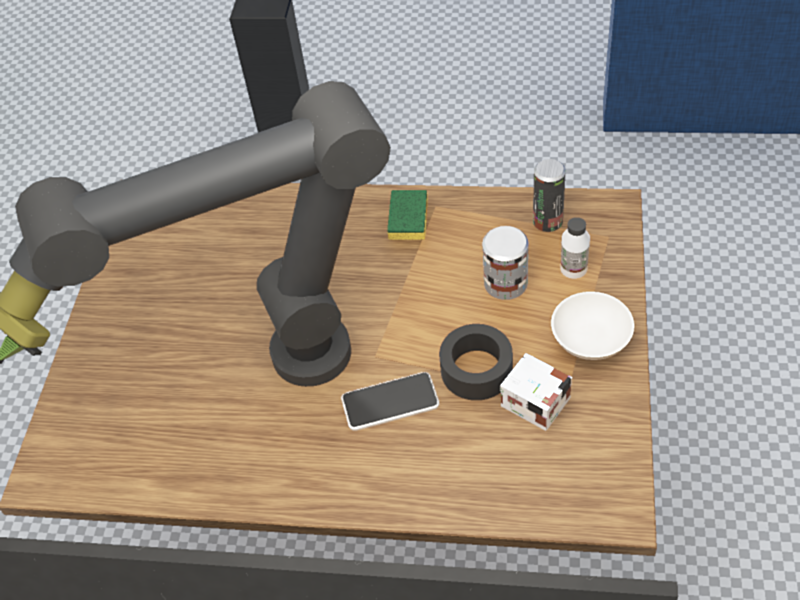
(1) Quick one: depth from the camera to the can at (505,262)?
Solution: 5.6 ft.
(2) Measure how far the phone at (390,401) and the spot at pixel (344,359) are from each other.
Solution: 0.3 ft.
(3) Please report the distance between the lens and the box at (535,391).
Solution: 5.2 ft.
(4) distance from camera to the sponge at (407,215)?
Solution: 6.2 ft.
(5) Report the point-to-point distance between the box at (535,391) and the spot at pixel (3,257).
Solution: 6.3 ft.
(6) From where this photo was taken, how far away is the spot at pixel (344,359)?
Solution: 5.6 ft.
